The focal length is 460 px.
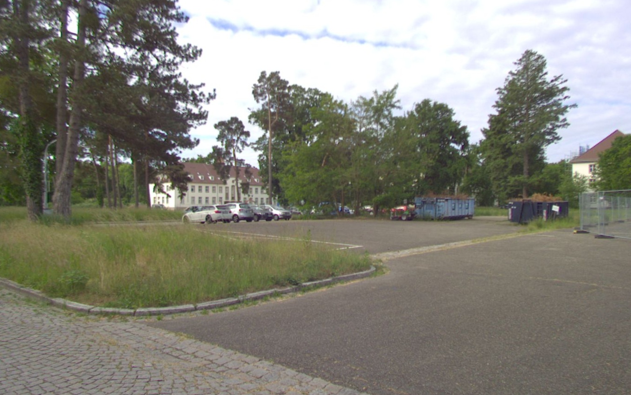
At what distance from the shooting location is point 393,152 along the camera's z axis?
1426 inches

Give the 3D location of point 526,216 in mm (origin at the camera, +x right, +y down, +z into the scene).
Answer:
(14045, 1206, 31427)

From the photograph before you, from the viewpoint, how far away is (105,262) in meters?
9.30

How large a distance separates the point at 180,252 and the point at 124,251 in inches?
85.3

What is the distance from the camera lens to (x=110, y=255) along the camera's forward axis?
1026 cm

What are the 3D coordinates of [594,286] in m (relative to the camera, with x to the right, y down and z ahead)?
(5.00, 1.54, 8.52)

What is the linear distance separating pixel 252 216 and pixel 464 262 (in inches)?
1054

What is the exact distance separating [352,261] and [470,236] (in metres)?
13.1

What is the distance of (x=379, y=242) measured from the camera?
17.9m

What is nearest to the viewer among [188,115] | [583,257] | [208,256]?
[208,256]

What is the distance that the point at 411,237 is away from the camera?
65.2ft

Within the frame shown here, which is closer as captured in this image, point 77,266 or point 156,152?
point 77,266

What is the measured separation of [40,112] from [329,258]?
24825mm

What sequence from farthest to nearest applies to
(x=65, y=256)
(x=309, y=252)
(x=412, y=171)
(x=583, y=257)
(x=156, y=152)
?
1. (x=412, y=171)
2. (x=156, y=152)
3. (x=583, y=257)
4. (x=309, y=252)
5. (x=65, y=256)

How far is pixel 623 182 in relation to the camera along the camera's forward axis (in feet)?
216

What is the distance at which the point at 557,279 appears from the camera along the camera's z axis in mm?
9134

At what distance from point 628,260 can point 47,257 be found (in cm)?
1394

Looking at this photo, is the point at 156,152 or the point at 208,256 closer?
the point at 208,256

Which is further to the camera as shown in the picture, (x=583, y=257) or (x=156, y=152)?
(x=156, y=152)

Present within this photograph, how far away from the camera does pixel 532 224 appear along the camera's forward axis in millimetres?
29051

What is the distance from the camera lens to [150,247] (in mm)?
10357

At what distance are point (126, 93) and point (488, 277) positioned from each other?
55.1ft

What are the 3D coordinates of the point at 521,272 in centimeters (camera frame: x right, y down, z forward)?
(444, 157, 1016)
